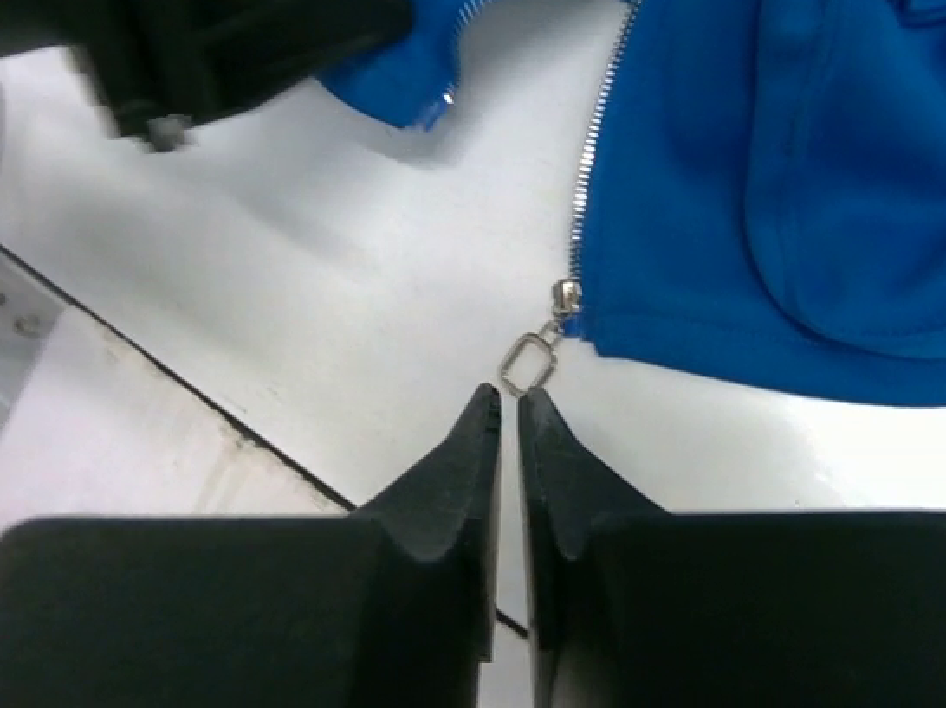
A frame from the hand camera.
How far the fingers are from the zipper slider at [546, 340] in millimetres? Format: JSON

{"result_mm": 94}

